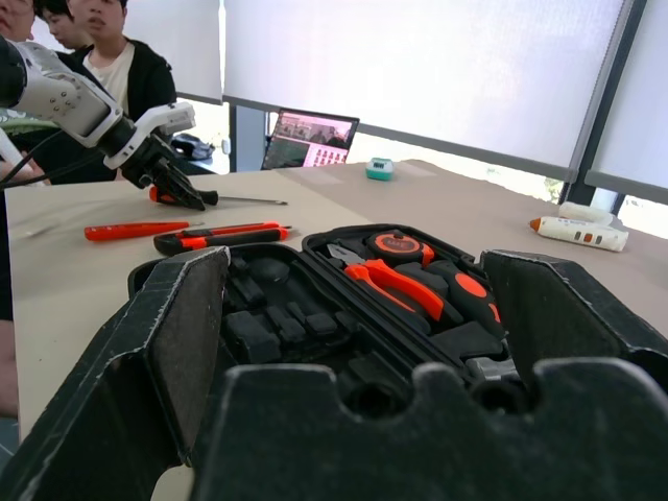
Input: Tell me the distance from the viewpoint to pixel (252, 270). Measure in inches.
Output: 13.9 inches
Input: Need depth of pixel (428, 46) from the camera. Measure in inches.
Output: 40.2 inches
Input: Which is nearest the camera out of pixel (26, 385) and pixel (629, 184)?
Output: pixel (26, 385)
